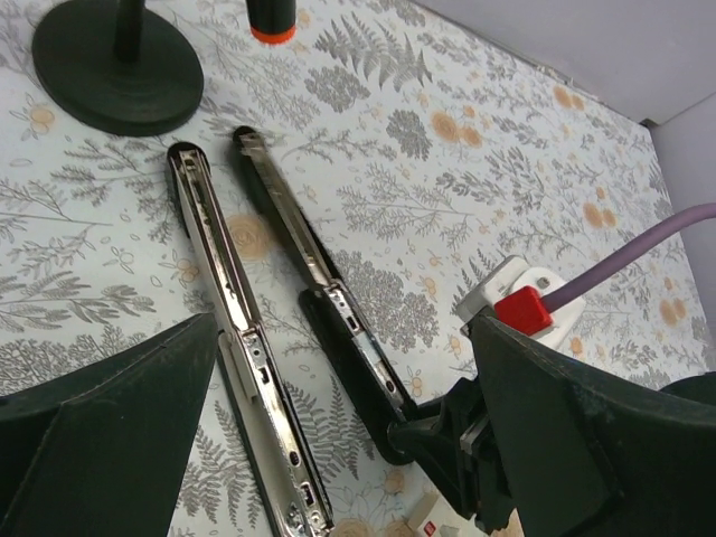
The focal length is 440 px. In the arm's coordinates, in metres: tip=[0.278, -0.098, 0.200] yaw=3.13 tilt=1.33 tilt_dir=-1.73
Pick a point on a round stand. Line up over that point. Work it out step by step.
Round stand: at (128, 78)
Where the gripper would land: (211, 392)
Error right in the picture ≈ -0.094 m
Error up in the picture ≈ 0.211 m
Picture right, in the arm's axes = (cos(yaw), sin(yaw)) = (cos(3.13), sin(3.13)) = (-1.000, 0.012)
Picture up, in the arm's axes = (-sin(yaw), cos(yaw)) = (-0.012, -1.000)
Move = error right * picture right + error up * picture up = -0.094 * (-1.000, 0.012) + 0.211 * (-0.012, -1.000) = (0.091, -0.212) m
Target = tip + move = (0.278, -0.098) + (0.091, -0.212) = (0.369, -0.310) m
Length of the move = sqrt(0.091^2 + (-0.212)^2) = 0.231 m
Already lined up (within 0.02 m)? 0.231 >= 0.02, so no
